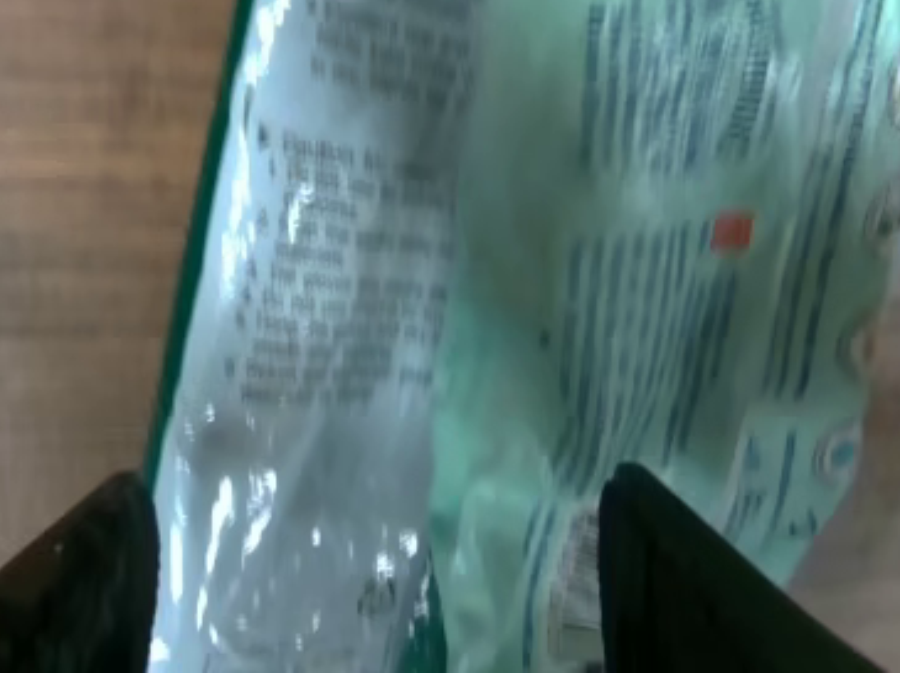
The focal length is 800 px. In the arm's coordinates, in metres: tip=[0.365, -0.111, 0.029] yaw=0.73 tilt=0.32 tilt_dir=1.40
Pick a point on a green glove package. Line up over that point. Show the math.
Green glove package: pixel (634, 6)
Where the gripper would land: (330, 411)
Gap right in the image ≈ 0.026 m
Gap up in the image ≈ 0.059 m
Image right, in the arm's axes = (cos(yaw), sin(yaw)) = (cos(0.73), sin(0.73)) = (0.745, 0.667)
Image up, in the arm's axes = (-sin(yaw), cos(yaw)) = (-0.667, 0.745)
Move = gap right × image right + gap up × image up = 0.026 × (0.745, 0.667) + 0.059 × (-0.667, 0.745) = (-0.020, 0.061) m
Target = tip + move = (0.365, -0.111) + (-0.020, 0.061) = (0.345, -0.050) m
Length of the move = √((-0.020)² + 0.061²) = 0.064 m
Lined up before the move (within 0.02 m)? 0.064 ≥ 0.02, so no
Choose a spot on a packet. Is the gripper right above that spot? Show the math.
Packet: pixel (289, 462)
Where the gripper would land: (330, 411)
Gap right in the image ≈ -0.006 m
Gap up in the image ≈ -0.007 m
Image right, in the arm's axes = (cos(yaw), sin(yaw)) = (cos(0.73), sin(0.73)) = (0.745, 0.667)
Image up, in the arm's axes = (-sin(yaw), cos(yaw)) = (-0.667, 0.745)
Move = gap right × image right + gap up × image up = -0.006 × (0.745, 0.667) + (-0.007) × (-0.667, 0.745) = (0.000, -0.009) m
Target = tip + move = (0.365, -0.111) + (0.000, -0.009) = (0.365, -0.120) m
Length of the move = √(0.000² + (-0.009)²) = 0.009 m
Lined up (within 0.02 m)? 0.009 < 0.02, so yes
